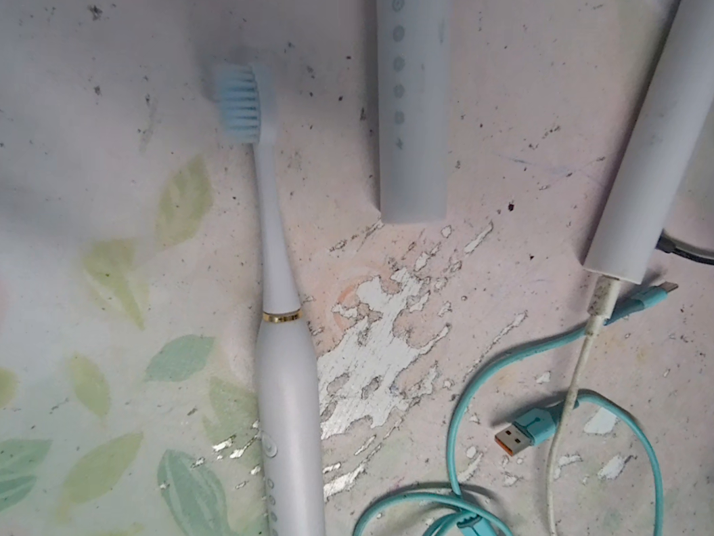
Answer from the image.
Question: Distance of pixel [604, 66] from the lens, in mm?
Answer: 203 mm

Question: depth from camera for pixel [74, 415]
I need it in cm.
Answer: 15.9 cm

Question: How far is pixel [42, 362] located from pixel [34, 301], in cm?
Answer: 2.1 cm

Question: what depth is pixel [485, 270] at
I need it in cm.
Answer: 20.4 cm

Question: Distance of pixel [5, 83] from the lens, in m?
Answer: 0.137 m

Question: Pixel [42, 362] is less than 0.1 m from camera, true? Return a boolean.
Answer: false

